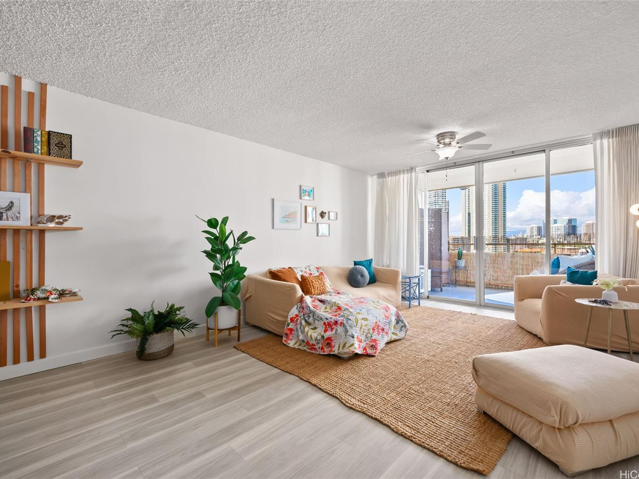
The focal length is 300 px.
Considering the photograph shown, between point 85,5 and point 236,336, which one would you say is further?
point 236,336

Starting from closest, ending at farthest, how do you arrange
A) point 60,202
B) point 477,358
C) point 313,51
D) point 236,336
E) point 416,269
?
point 477,358
point 313,51
point 60,202
point 236,336
point 416,269

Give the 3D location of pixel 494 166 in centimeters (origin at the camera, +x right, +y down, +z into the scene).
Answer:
(297, -124, 493)

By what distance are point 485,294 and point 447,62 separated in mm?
4054

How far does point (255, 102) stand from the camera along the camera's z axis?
3.06m

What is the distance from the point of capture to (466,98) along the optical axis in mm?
2890

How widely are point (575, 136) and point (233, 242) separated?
4.89 meters

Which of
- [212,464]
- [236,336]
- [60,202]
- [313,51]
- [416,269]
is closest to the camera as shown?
[212,464]

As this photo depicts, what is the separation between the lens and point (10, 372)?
2578 millimetres

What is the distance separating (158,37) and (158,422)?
8.45 feet

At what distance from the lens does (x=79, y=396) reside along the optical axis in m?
2.27

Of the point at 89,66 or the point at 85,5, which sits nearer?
the point at 85,5

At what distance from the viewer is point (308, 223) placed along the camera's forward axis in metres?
5.03

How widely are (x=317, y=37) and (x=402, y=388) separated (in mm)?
2630

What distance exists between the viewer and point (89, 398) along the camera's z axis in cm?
224

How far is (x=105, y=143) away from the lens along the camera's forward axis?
3.07 meters

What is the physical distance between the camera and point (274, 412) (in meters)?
2.01

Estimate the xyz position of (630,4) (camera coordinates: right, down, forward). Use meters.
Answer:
(1.84, -1.39, 1.70)

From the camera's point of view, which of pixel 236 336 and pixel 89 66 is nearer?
pixel 89 66

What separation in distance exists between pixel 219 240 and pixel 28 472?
2187 mm

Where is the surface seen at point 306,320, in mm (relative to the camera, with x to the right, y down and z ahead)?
(-129, 869, 3194)

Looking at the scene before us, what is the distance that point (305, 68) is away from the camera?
2.42 meters

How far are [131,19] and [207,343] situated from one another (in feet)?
9.75
